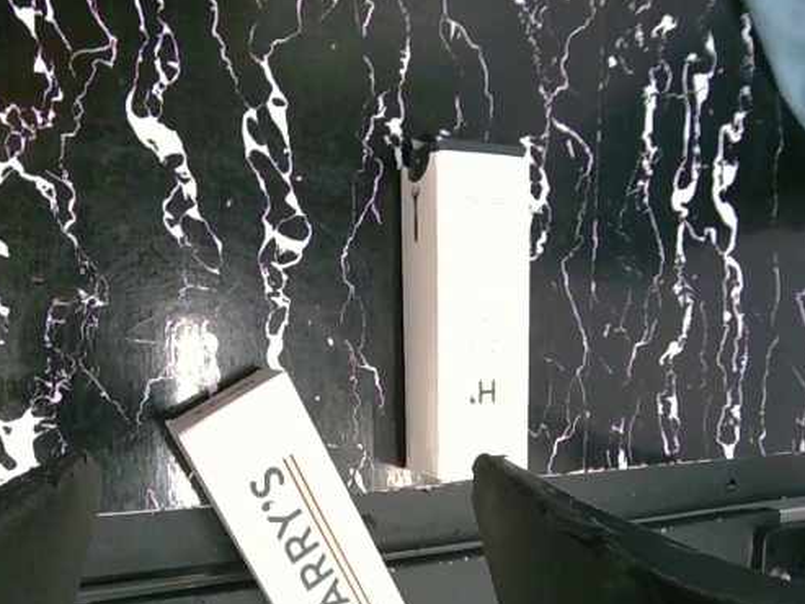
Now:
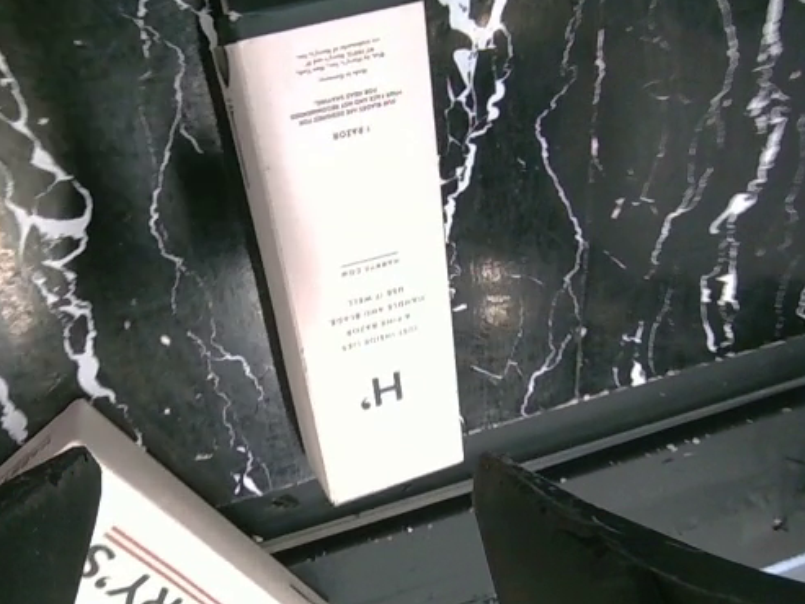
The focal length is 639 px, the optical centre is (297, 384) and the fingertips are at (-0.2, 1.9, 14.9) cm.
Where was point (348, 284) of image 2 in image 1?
[474, 308]
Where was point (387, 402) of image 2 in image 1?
[485, 402]
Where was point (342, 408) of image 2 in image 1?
[457, 398]
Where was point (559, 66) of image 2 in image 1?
[574, 233]
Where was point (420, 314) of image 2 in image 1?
[511, 341]
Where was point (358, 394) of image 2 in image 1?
[469, 390]
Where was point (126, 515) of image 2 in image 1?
[301, 446]
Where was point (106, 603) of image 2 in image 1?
[264, 529]
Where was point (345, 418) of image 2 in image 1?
[458, 406]
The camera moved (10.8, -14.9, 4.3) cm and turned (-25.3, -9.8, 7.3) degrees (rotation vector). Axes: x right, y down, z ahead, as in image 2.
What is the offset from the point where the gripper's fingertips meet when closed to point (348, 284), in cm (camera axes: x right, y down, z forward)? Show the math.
Same point in image 1: (474, 308)
Lens distortion: small
Corrected for the turn = (474, 308) rotated by (25.3, 9.8, -7.3) degrees = (612, -74)
Parallax in y = -74 − 284 = -358 px
Pixels from centre = -74 − 384 = -458 px
Depth = (focal length × move down − pixels from centre × move ahead) ÷ parallax = (639 × (-14.9) − (-458) × 4.3) ÷ (-358) = (-9521.1 − (-1969.4)) ÷ (-358) = -7551.7 ÷ (-358) = 21.1 cm
Right of the camera = (x − centre x) × depth ÷ focal length = (348 − 297) × 21.1 ÷ 639 = 1.7 cm
Down from the camera = (y − centre y) × depth ÷ focal length = (284 − 384) × 21.1 ÷ 639 = -3.3 cm
Offset = (right, down, depth) − fingertips = (1.7, -3.3, 21.1) − (-0.2, 1.9, 14.9) = (1.9, -5.2, 6.2) cm
Would the fingertips close on that exact spot? no
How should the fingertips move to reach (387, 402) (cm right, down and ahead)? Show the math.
Same point in image 1: (485, 402)
Lens distortion: small
Corrected for the turn = (485, 402) rotated by (25.3, 9.8, -7.3) degrees = (621, 55)
Parallax in y = 55 − 402 = -347 px
Pixels from centre = 55 − 384 = -329 px
Depth = (focal length × move down − pixels from centre × move ahead) ÷ parallax = (639 × (-14.9) − (-329) × 4.3) ÷ (-347) = (-9521.1 − (-1414.7)) ÷ (-347) = -8106.4 ÷ (-347) = 23.4 cm
Right of the camera = (x − centre x) × depth ÷ focal length = (387 − 297) × 23.4 ÷ 639 = 3.3 cm
Down from the camera = (y − centre y) × depth ÷ focal length = (402 − 384) × 23.4 ÷ 639 = 0.7 cm
Offset = (right, down, depth) − fingertips = (3.3, 0.7, 23.4) − (-0.2, 1.9, 14.9) = (3.5, -1.2, 8.5) cm
Would the fingertips close on that exact spot? no
